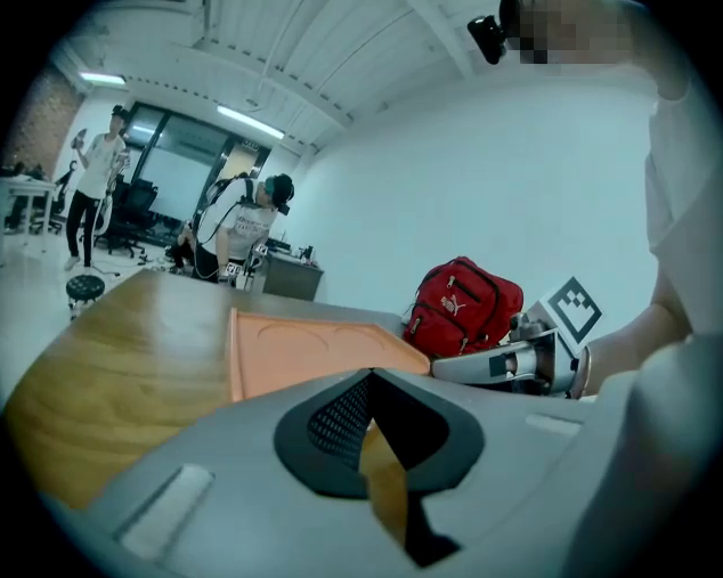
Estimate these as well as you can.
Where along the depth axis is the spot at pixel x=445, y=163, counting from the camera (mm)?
833 mm
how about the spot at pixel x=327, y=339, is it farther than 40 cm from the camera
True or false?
false
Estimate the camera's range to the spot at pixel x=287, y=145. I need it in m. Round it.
2.74 m
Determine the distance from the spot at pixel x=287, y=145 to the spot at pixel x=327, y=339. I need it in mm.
4164 mm
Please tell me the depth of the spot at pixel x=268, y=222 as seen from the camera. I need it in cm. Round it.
113 cm
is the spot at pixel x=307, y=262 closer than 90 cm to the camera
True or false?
false
